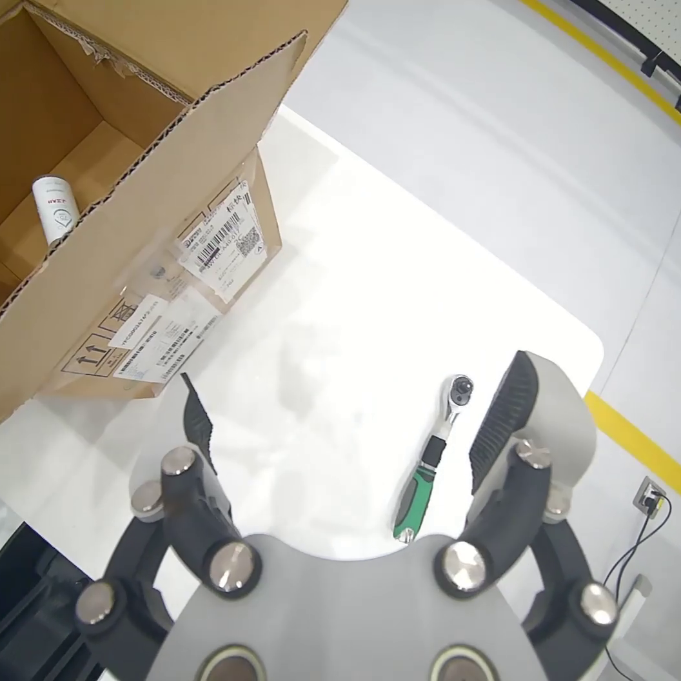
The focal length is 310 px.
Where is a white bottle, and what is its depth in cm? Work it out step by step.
Position in the image: (58, 211)
Edges: (39, 213), (74, 202)
Span in pixels = √((74 - 39)² + (213 - 202)²) = 37 px
True span ≈ 3.7 cm
Distance from the camera = focal length × true span / span in pixels = 310 × 3.7 / 37 = 31.0 cm
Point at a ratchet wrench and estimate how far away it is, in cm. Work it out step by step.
Position in the image: (456, 393)
Edges: (400, 540), (463, 374)
Span in pixels = √((463 - 400)² + (540 - 374)²) = 178 px
True span ≈ 19.0 cm
Distance from the camera = focal length × true span / span in pixels = 310 × 19.0 / 178 = 33.1 cm
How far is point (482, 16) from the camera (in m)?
1.299
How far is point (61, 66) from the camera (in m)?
0.291
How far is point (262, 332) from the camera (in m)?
0.364
